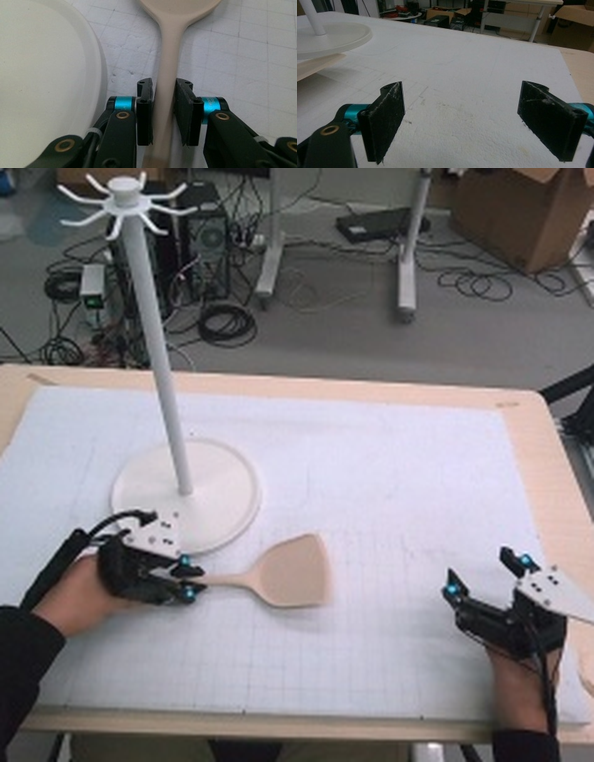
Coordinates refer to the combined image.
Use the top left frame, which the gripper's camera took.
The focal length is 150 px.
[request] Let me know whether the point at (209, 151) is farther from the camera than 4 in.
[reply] no
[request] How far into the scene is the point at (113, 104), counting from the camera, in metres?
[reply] around 0.080 m
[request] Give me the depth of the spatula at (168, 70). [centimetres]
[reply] around 10.0 cm
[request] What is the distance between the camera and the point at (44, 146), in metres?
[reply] around 0.095 m
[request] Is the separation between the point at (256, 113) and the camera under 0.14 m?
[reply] yes
